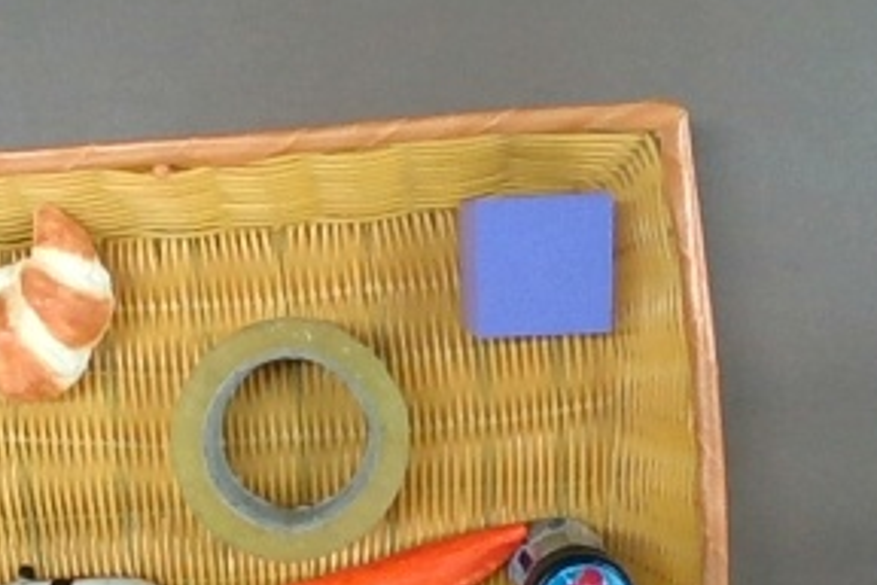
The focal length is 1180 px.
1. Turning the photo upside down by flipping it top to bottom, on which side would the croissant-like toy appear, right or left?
Left
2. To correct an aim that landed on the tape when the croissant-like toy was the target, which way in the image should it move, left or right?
Left
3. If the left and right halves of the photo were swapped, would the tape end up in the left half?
No
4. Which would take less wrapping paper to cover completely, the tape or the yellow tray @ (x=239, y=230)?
The tape
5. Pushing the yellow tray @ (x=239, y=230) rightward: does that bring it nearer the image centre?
Yes
